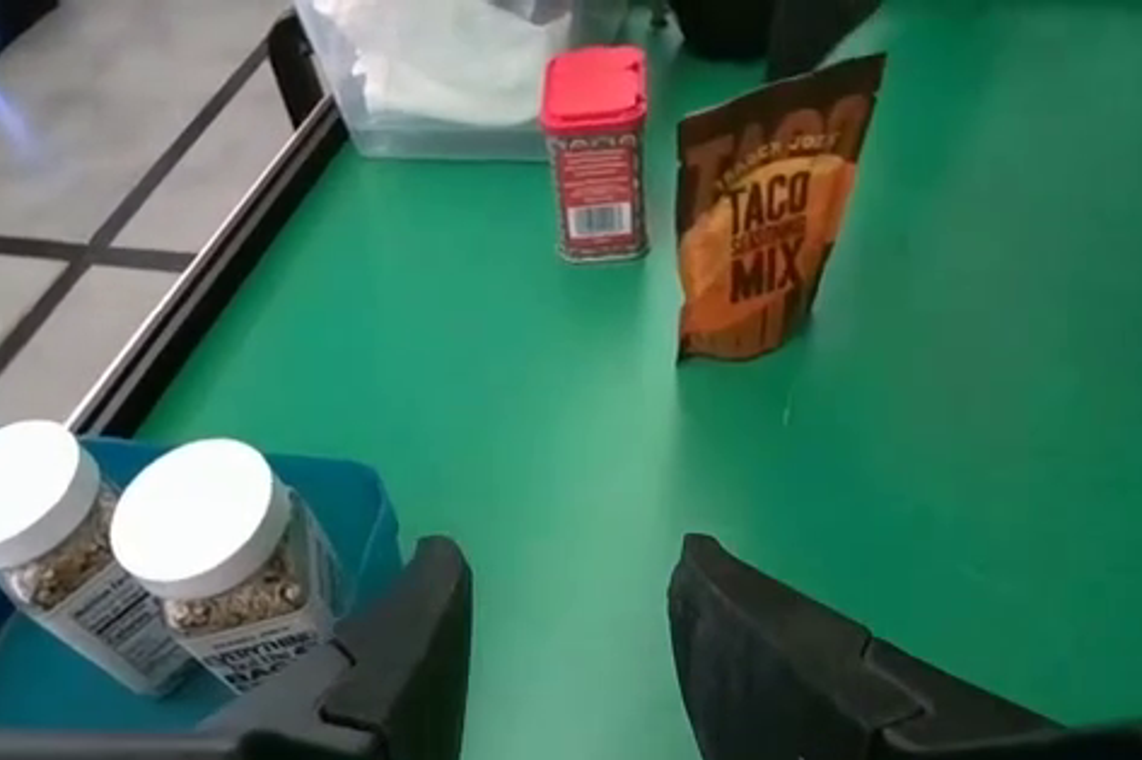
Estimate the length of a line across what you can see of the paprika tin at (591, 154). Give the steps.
Actual span ≈ 4.2 cm
Edge pixels: (551, 154), (641, 154)
Span in pixels = 641 - 551 = 90 px
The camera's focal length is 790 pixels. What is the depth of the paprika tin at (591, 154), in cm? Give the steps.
Distance from the camera = focal length * actual span / span in pixels = 790 * 4.2 / 90 = 36.9 cm
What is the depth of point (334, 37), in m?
0.451
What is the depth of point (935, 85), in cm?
46.4
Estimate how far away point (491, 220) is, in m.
0.456
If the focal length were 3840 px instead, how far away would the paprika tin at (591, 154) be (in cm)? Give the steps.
Distance from the camera = focal length * actual span / span in pixels = 3840 * 4.2 / 90 = 179.2 cm
